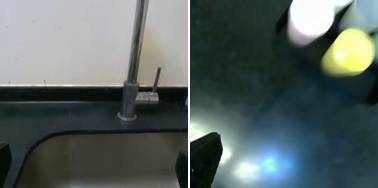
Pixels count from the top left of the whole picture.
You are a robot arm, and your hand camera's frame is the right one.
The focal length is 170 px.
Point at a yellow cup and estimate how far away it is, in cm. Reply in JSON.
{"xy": [349, 49], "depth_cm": 28.5}
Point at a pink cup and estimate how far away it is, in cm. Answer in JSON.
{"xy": [309, 18], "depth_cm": 27.4}
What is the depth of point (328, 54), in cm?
31.8
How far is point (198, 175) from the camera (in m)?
0.081
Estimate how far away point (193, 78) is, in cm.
32.1
